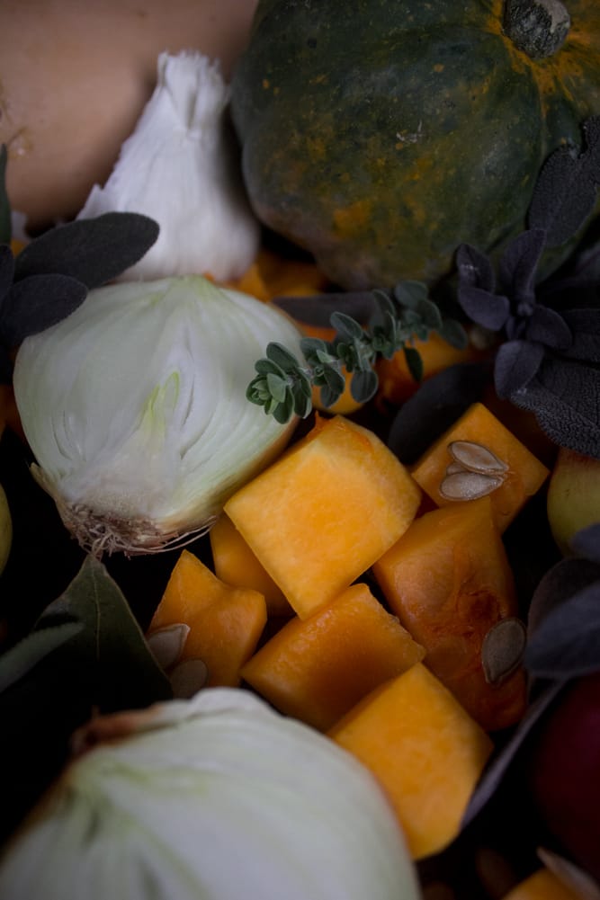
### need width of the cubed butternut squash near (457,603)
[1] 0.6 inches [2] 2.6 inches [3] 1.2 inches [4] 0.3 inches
3

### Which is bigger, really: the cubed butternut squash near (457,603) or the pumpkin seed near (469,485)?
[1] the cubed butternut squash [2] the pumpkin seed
1

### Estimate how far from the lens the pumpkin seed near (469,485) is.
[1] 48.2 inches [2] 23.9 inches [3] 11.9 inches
3

